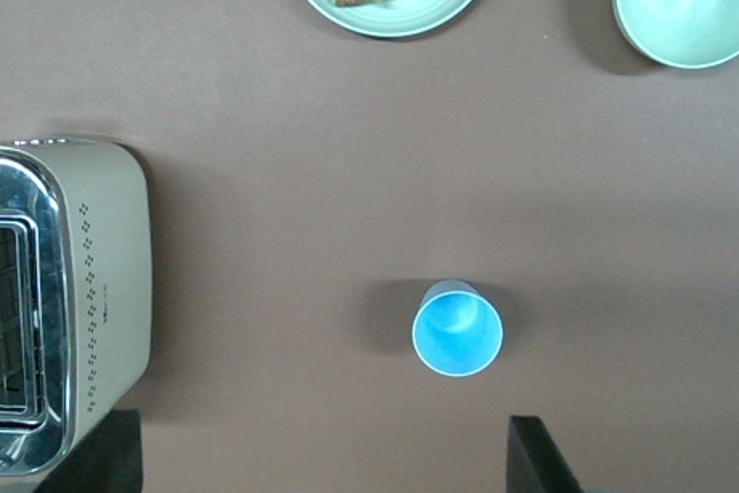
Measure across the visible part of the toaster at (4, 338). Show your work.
Actual size ~ 25.6 cm
Edge pixels: (4, 142), (4, 474)
Size in pixels = 474 - 142 = 332 px
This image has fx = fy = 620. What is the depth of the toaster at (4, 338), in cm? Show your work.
Depth = focal length * actual size / size in pixels = 620 * 25.6 / 332 = 47.8 cm
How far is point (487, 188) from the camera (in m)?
0.599
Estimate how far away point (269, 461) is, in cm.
64.9
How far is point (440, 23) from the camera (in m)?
0.559
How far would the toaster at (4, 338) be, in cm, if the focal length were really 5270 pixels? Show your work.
Depth = focal length * actual size / size in pixels = 5270 * 25.6 / 332 = 406.4 cm
